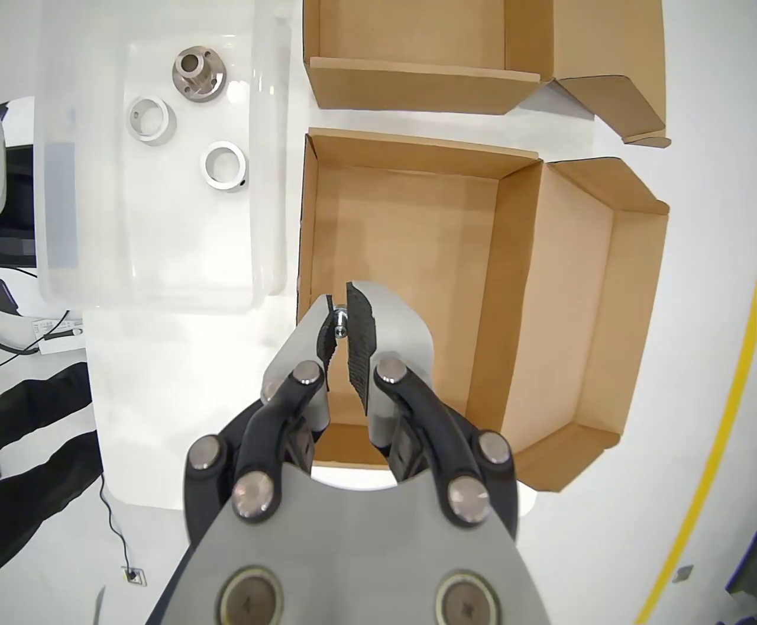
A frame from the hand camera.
<question>From this photo, how wide is the metal flange at column 200, row 70 (mm)?</question>
<answer>about 55mm</answer>
<question>Find the depth of the metal flange at column 200, row 70. I need it in mm.</question>
<answer>about 270mm</answer>
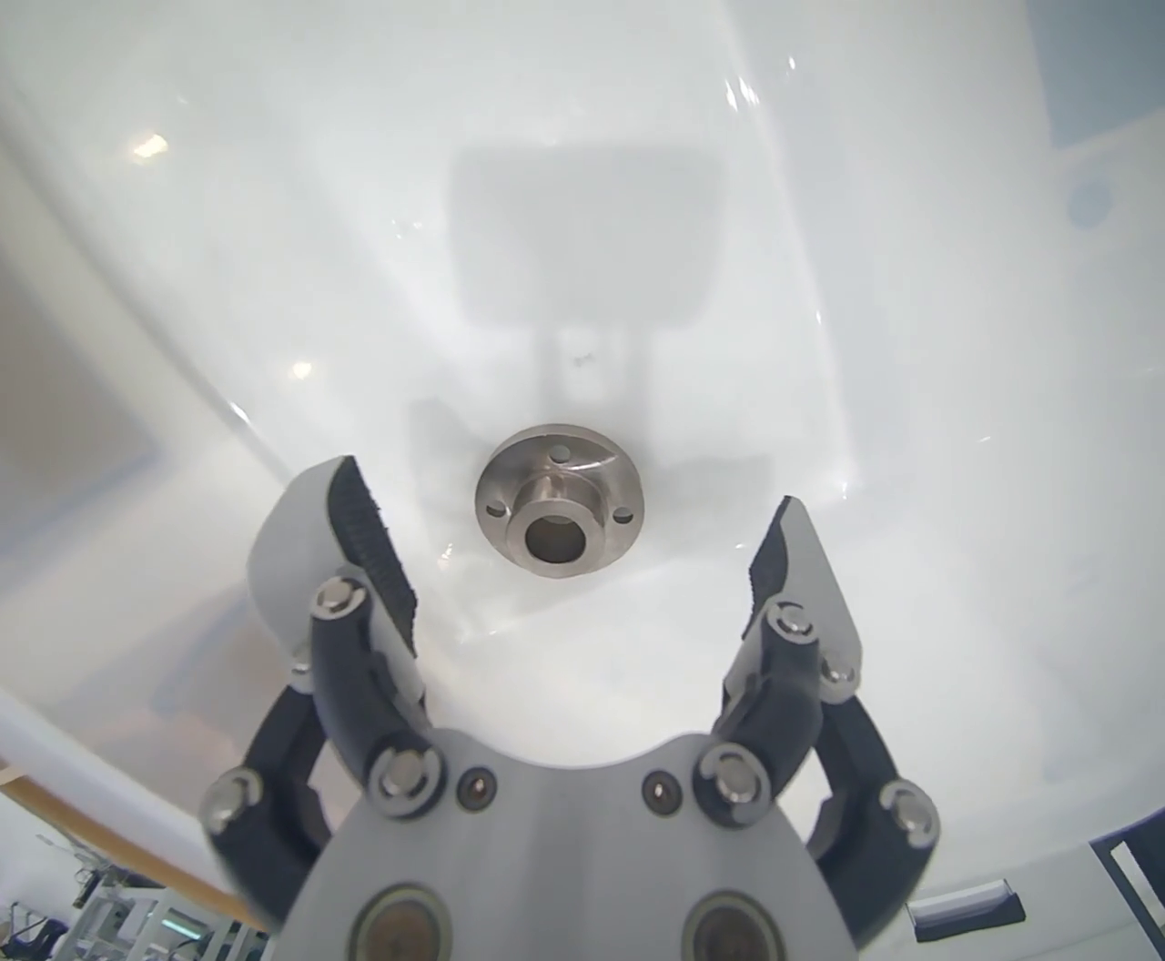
<question>From this photo, how wide is the steel flanged hub at column 561, row 511 (mm)?</question>
<answer>about 54mm</answer>
<question>Find the depth of the steel flanged hub at column 561, row 511. I need it in mm.</question>
<answer>about 129mm</answer>
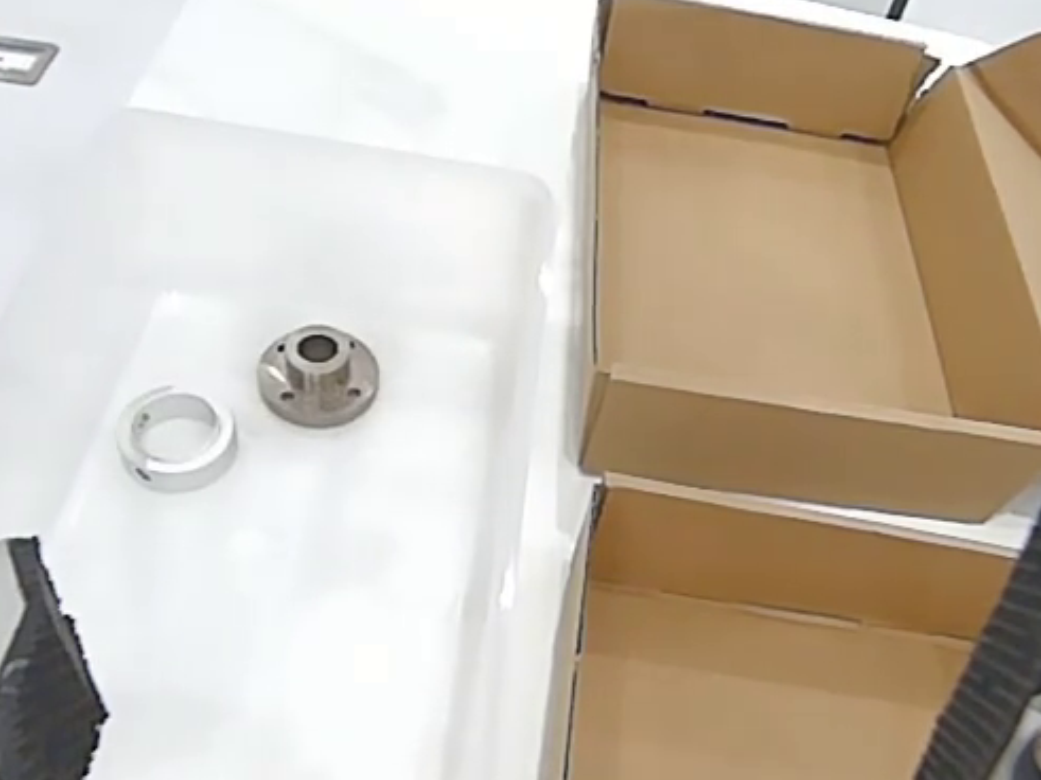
<question>From this photo, how wide is the hub at column 306, row 374 (mm)?</question>
<answer>about 55mm</answer>
<question>Find the depth of the tray at column 372, row 253. I need it in mm.</question>
<answer>about 501mm</answer>
